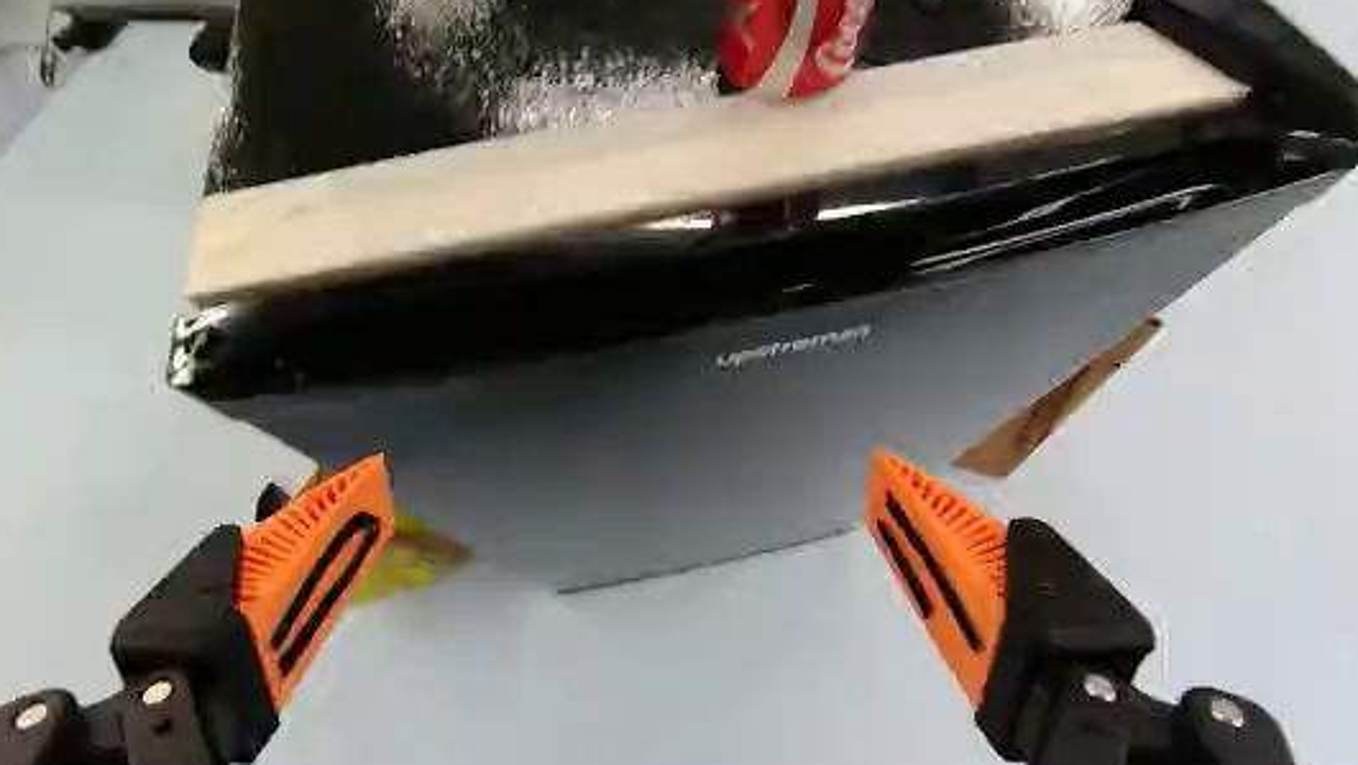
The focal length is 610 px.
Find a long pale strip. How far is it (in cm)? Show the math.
Position in the image: (471, 198)
Edge pixels: (192, 254), (1194, 58)
Apparent span = √((1194 - 192)² + (254 - 58)²) = 1021 px
Real span ≈ 42.9 cm
Depth = focal length · real span / apparent span = 610 · 42.9 / 1021 = 25.6 cm
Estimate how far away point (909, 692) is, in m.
0.830
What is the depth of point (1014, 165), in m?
0.245
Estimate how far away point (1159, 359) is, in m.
1.045
